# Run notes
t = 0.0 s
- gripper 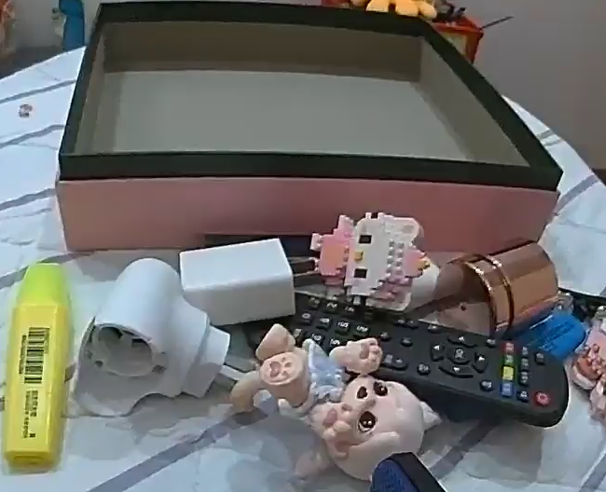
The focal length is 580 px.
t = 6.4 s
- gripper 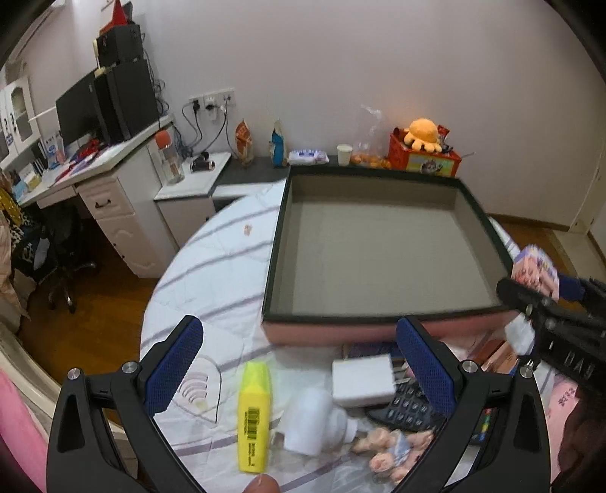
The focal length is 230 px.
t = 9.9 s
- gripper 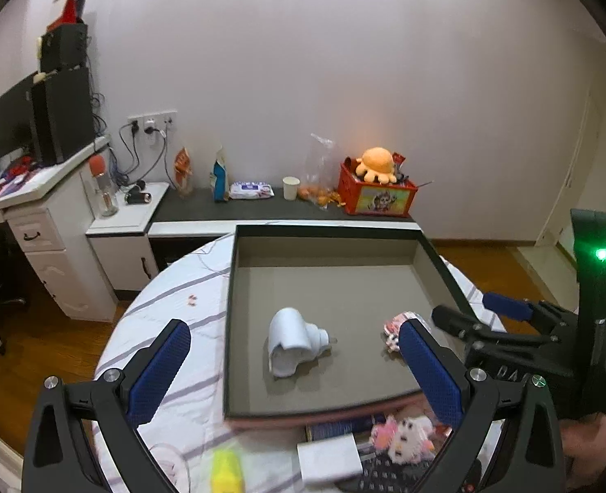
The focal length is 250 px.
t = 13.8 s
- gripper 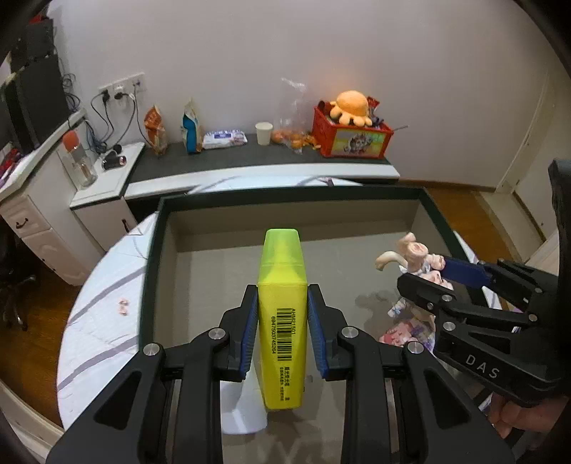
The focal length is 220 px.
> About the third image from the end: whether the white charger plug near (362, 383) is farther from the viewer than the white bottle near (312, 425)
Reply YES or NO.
YES
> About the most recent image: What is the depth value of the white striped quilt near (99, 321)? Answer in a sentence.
Its depth is about 14.8 cm.
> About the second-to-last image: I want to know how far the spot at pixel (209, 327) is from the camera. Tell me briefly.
26.0 cm from the camera.
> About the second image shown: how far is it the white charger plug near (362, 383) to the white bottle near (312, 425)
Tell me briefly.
Looks like 5.4 cm.
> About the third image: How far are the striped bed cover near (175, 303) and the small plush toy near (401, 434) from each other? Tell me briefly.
Roughly 28.0 cm in a straight line.
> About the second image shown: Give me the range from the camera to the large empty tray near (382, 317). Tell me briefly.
Maybe 16.4 cm.
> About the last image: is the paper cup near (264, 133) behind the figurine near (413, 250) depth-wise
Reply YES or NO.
YES
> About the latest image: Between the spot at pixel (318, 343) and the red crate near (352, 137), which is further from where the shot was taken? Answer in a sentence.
The red crate near (352, 137) is more distant.
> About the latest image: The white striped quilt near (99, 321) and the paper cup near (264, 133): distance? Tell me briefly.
roughly 89.2 cm
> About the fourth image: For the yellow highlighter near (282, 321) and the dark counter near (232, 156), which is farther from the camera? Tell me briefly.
Looks like the dark counter.
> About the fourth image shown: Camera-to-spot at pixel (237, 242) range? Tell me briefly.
Roughly 21.3 cm.
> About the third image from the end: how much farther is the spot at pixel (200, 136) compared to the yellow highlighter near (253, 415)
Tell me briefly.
Something like 91.0 cm.
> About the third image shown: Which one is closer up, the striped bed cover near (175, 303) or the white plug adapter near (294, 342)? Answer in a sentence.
That would be the white plug adapter.
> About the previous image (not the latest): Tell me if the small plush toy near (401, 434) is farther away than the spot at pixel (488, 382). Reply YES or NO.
YES
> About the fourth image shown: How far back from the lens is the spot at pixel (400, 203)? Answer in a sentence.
I'd say 22.3 cm.
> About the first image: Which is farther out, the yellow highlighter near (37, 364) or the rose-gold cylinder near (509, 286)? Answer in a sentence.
It would be the rose-gold cylinder.
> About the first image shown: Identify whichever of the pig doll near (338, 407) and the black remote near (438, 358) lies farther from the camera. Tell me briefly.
Looks like the black remote.
